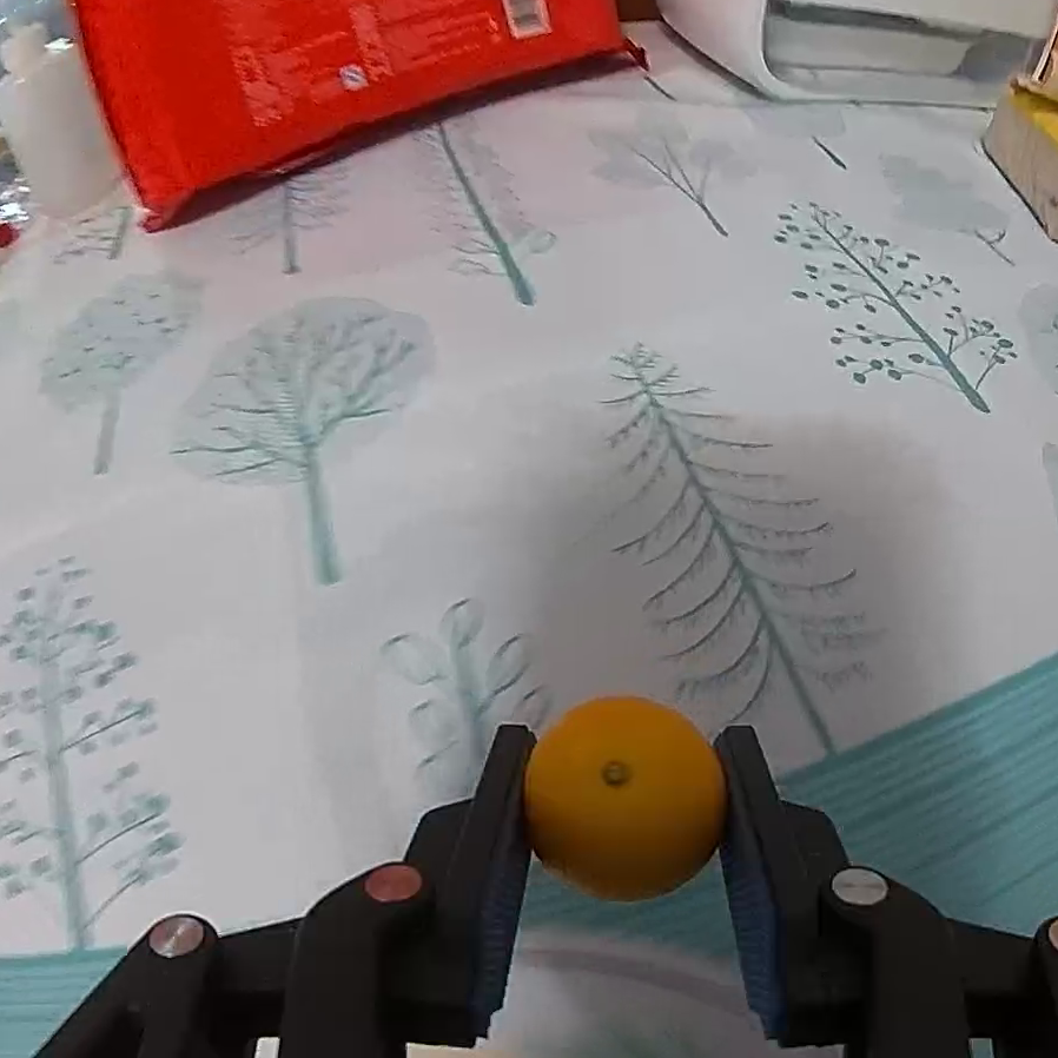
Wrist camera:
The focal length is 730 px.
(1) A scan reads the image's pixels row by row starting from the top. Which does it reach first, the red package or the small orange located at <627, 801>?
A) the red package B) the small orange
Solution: A
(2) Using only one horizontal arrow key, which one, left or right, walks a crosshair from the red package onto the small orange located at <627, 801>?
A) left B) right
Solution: B
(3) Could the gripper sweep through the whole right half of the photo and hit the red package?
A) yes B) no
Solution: B
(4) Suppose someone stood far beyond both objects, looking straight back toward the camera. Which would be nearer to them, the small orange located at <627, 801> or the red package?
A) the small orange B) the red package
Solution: B
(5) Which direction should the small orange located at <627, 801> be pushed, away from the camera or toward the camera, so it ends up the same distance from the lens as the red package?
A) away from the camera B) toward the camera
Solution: A
